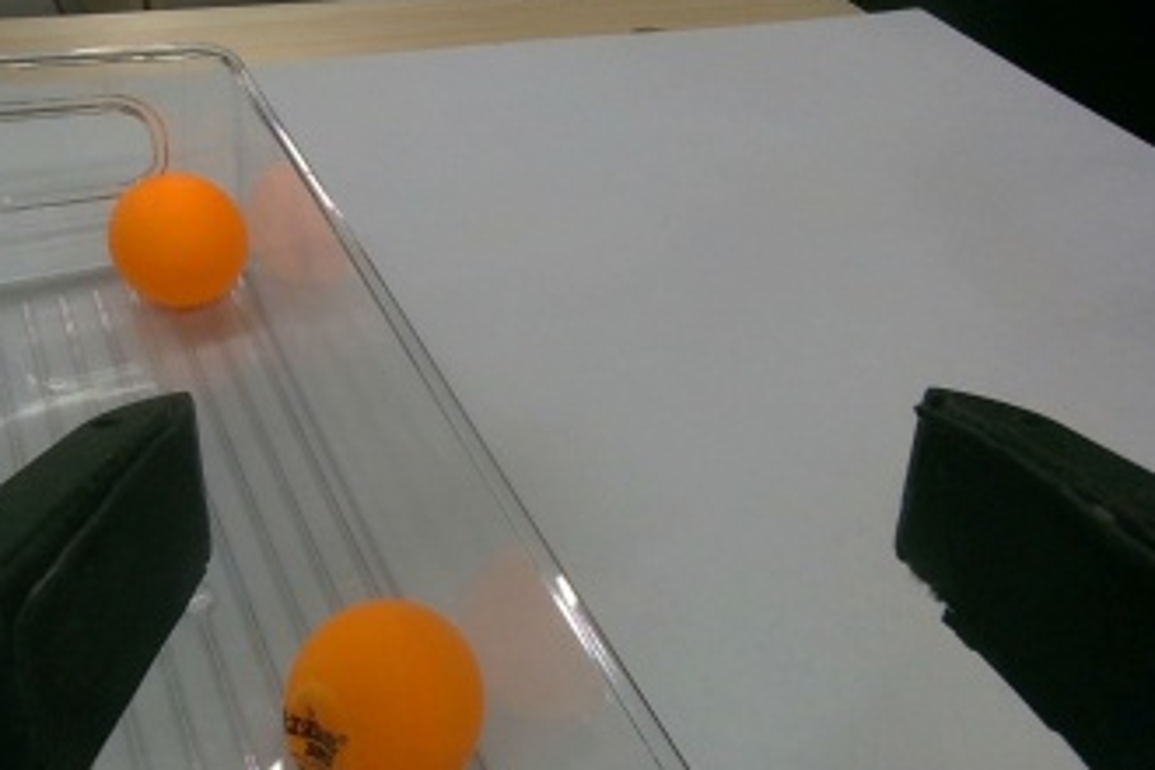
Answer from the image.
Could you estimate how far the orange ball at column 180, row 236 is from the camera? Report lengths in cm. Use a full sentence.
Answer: Relative to the camera, the orange ball at column 180, row 236 sits at a depth of 21.7 cm.
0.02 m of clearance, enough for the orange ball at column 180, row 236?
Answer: no
